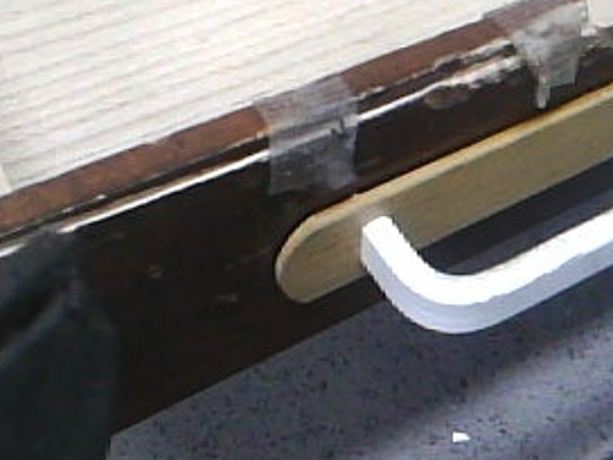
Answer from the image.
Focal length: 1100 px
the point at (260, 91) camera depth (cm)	31.9
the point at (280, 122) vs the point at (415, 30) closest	point at (280, 122)
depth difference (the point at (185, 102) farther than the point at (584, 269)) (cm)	7.3
